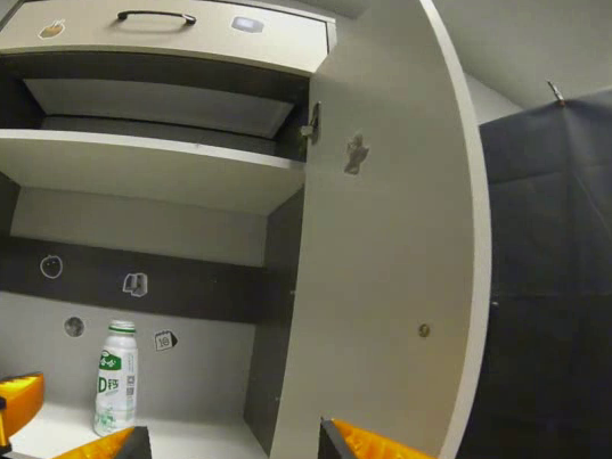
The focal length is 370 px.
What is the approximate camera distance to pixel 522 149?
3.275ft

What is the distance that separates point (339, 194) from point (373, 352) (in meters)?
0.173

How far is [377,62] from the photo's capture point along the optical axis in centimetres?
30.2

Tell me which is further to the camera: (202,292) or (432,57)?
(202,292)

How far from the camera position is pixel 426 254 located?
8.37 inches

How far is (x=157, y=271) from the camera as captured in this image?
574 millimetres

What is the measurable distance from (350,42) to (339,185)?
7.57 inches

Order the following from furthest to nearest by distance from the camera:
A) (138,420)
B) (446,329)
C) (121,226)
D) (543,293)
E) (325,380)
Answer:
(543,293), (121,226), (138,420), (325,380), (446,329)

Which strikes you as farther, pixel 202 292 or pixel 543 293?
pixel 543 293

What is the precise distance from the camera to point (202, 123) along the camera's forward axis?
0.652 metres

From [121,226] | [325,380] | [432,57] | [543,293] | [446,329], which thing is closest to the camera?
[446,329]

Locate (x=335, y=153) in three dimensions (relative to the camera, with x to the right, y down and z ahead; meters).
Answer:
(0.033, -0.089, 0.372)

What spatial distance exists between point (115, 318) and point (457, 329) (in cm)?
54.4

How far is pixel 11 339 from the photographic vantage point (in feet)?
1.483

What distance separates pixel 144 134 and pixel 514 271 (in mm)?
1004

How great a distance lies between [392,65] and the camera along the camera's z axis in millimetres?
277

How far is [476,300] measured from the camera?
0.170m

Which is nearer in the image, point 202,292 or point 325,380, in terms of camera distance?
point 325,380

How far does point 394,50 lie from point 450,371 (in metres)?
0.273

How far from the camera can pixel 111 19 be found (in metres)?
0.390

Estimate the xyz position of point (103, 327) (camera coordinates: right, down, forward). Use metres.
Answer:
(-0.334, 0.184, 0.519)

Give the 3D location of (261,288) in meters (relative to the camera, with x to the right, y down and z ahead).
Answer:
(-0.076, 0.116, 0.621)

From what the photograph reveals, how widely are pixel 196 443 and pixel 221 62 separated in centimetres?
62.1
